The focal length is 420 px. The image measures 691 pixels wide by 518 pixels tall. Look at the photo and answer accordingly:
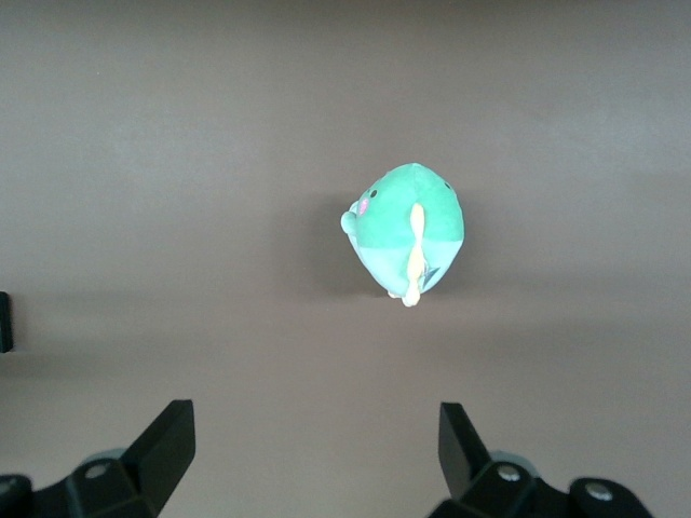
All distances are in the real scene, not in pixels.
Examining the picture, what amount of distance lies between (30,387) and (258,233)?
0.40 m

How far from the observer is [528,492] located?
0.10 meters

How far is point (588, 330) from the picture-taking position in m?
0.56

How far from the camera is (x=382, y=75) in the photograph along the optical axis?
1.699 ft

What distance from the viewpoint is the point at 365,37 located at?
512 millimetres

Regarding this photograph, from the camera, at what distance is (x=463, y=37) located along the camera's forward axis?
1.672ft

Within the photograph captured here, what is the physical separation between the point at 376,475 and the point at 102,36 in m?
0.69

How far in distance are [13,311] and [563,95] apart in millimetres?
783

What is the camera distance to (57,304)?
570mm

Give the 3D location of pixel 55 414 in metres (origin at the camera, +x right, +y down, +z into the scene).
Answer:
(-0.420, 0.221, 0.593)

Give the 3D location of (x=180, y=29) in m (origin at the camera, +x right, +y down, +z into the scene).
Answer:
(-0.208, -0.288, 0.515)

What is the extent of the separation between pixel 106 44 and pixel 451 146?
45.3 cm

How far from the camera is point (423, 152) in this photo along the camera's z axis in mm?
530

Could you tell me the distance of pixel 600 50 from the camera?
1.667 ft

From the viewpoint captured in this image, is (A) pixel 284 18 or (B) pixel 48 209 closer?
(A) pixel 284 18

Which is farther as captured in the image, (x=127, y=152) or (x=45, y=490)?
(x=127, y=152)

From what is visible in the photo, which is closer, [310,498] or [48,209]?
[48,209]

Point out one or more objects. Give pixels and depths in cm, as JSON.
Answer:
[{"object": "table", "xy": [314, 460], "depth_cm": 59.3}]
